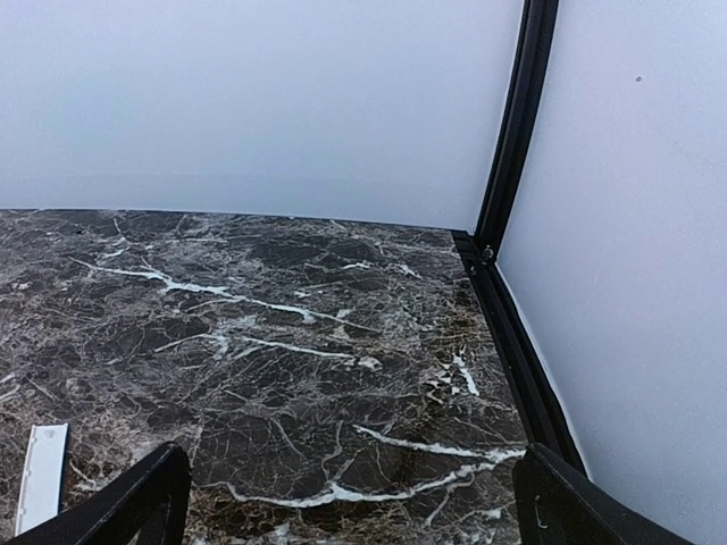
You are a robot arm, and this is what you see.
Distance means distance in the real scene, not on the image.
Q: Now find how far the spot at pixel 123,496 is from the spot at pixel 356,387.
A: approx. 20.2 centimetres
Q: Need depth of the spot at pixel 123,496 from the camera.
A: approx. 6.2 centimetres
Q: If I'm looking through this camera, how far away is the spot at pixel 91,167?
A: approx. 43.1 centimetres
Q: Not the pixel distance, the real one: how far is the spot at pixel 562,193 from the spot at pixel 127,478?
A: approx. 39.5 centimetres
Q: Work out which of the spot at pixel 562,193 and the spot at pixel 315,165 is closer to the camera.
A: the spot at pixel 562,193
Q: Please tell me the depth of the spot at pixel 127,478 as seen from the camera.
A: approx. 6.9 centimetres
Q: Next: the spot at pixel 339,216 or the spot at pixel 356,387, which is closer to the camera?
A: the spot at pixel 356,387
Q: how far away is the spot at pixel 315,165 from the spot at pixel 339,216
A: approx. 7.3 centimetres
